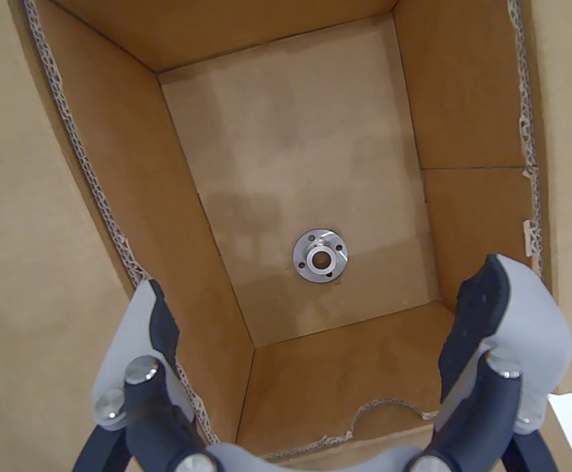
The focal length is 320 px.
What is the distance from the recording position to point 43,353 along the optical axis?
0.562 feet

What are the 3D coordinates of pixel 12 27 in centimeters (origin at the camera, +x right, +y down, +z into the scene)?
(-12.4, -9.5, 15.1)

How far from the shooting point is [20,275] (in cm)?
16.5

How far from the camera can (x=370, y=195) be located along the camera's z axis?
12.17 inches

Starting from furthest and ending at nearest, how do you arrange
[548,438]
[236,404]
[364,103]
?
[364,103] → [236,404] → [548,438]

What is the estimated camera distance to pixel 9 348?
0.554ft

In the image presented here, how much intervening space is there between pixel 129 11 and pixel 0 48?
0.076 m

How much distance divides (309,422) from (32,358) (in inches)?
6.86

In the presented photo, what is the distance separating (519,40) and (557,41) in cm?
1.8

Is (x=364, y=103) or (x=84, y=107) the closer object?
(x=84, y=107)

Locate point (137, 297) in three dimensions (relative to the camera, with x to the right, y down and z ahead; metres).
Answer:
(-0.051, 0.021, 0.111)

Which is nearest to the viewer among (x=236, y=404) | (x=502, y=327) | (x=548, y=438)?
(x=502, y=327)

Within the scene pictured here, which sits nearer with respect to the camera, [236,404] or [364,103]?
[236,404]

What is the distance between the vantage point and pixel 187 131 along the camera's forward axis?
306 millimetres

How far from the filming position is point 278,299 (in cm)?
33.6

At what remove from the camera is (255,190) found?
31.4cm

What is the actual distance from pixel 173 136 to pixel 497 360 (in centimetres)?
29.9

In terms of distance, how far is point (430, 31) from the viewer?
221 mm

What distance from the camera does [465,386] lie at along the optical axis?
0.069 meters

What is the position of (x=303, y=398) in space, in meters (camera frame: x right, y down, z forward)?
(0.013, 0.134, 0.247)

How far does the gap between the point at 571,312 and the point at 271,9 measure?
0.927 ft

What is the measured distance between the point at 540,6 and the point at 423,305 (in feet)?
0.890

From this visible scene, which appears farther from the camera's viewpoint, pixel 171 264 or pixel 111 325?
pixel 171 264
